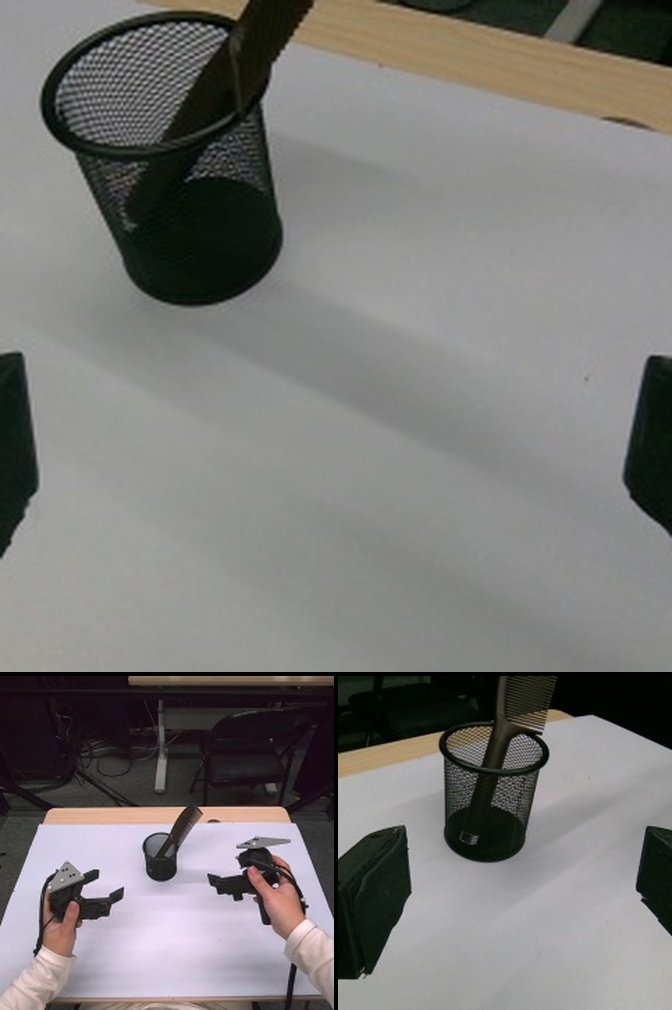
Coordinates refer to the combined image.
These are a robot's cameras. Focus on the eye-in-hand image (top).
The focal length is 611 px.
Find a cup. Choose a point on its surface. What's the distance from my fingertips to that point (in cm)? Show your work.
Where the fingertips would meet: at (321, 370), depth ≈ 11.2 cm
Cup: at (172, 169), depth ≈ 22.1 cm
Forward = object depth - fingertip depth = 22.1 - 11.2 = 10.9 cm
Right of the fingertips ≈ -4.6 cm
Down from the fingertips ≈ -6.7 cm
Total distance = √(forward² + right² + down²) = √(10.9² + (-4.6)² + (-6.7)²) = 13.6 cm
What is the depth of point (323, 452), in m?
0.25
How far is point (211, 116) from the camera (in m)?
0.24
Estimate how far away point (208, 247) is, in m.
0.26
